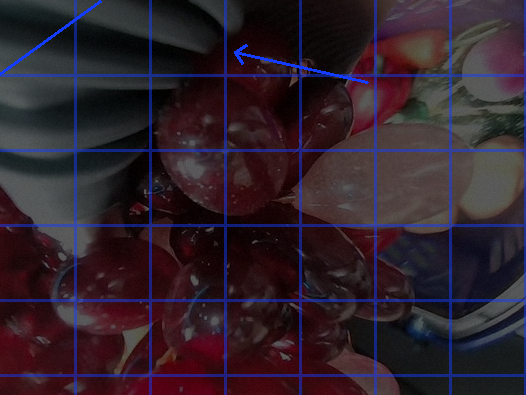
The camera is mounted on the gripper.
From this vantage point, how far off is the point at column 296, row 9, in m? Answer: 0.067
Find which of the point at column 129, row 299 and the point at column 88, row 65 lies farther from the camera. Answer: point at column 129, row 299
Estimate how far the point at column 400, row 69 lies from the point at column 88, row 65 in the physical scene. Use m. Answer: 0.417
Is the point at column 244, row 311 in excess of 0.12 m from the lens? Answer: no
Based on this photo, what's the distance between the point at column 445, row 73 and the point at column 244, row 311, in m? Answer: 0.428
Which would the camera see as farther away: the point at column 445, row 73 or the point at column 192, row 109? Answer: point at column 445, row 73
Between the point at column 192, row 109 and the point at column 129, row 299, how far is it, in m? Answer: 0.052
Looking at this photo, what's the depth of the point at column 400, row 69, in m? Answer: 0.381
